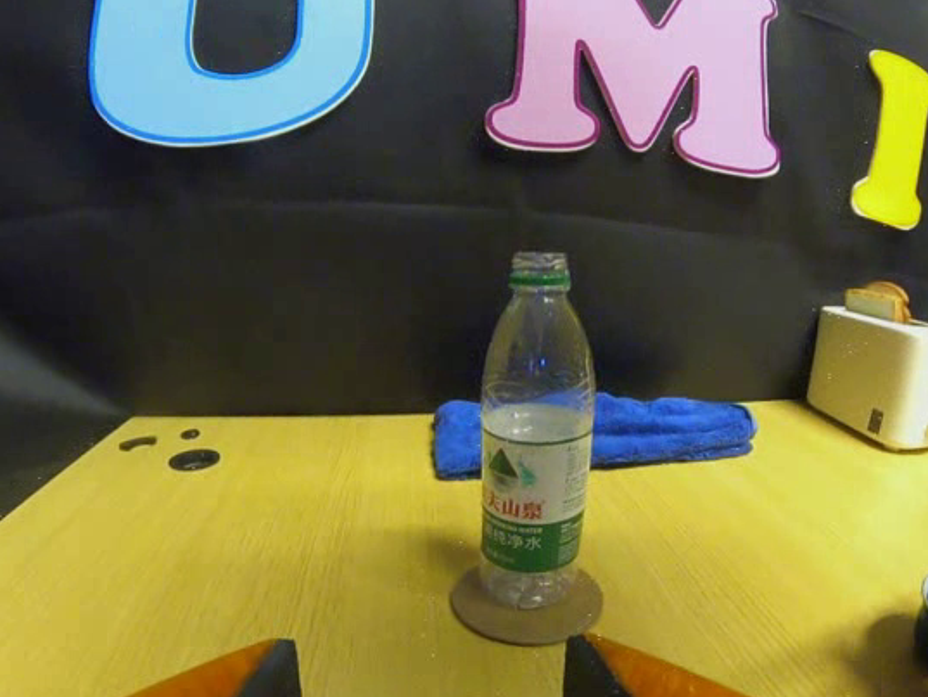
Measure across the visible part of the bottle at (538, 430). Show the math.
Physical size ≈ 5.7 cm
Endpoints: (483, 430), (591, 430)
Size in pixels = 591 − 483 = 108 px
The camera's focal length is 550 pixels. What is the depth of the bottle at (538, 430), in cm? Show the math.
Distance from the camera = focal length × physical size ÷ size in pixels = 550 × 5.7 ÷ 108 = 29.0 cm
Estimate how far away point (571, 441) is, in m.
0.275
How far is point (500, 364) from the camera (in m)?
0.276
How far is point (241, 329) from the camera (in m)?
0.562
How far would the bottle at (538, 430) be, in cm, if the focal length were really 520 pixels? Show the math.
Distance from the camera = focal length × physical size ÷ size in pixels = 520 × 5.7 ÷ 108 = 27.4 cm
